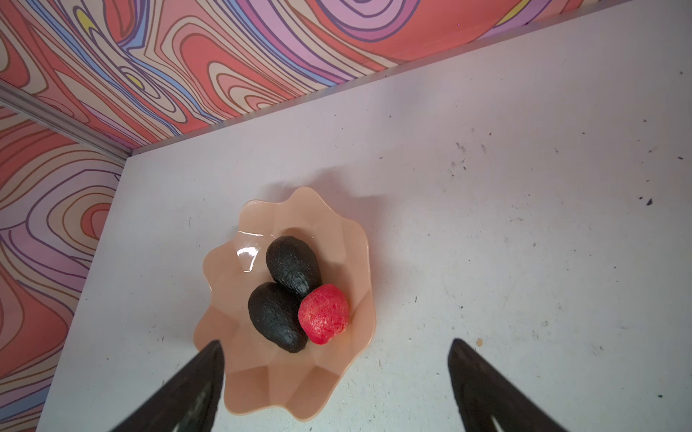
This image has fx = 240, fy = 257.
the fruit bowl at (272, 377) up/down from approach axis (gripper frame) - 21.1 centimeters down
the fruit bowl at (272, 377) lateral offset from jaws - 7.3 centimeters to the left
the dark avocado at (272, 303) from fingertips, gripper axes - 7.5 centimeters to the left; 14.3 centimeters down; 16.4 centimeters forward
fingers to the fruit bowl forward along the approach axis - 12.0 centimeters
